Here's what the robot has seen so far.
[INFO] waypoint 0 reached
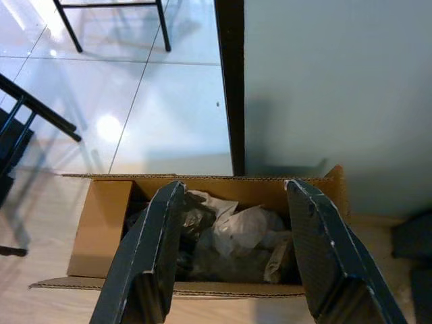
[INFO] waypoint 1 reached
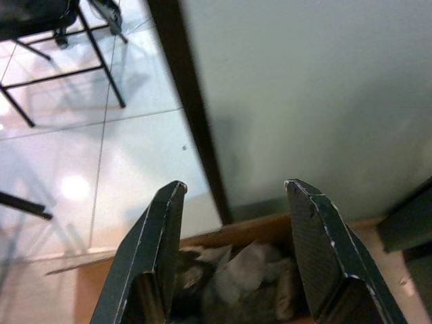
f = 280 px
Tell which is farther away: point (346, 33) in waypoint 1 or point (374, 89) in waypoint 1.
point (374, 89) in waypoint 1

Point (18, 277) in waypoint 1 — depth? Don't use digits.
eighty-two centimetres

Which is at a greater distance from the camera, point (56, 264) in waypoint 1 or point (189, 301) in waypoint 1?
point (56, 264) in waypoint 1

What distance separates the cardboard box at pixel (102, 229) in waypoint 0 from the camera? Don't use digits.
forty-nine centimetres

